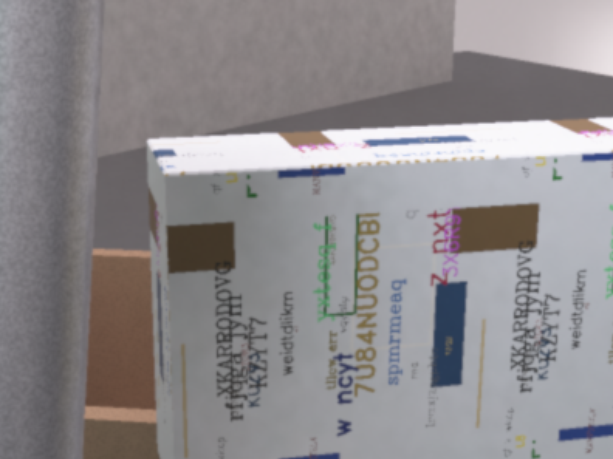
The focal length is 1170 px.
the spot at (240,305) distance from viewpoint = 39 cm
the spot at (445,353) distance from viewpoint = 41 cm
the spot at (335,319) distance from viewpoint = 40 cm
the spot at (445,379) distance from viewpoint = 42 cm
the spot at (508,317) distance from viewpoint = 42 cm
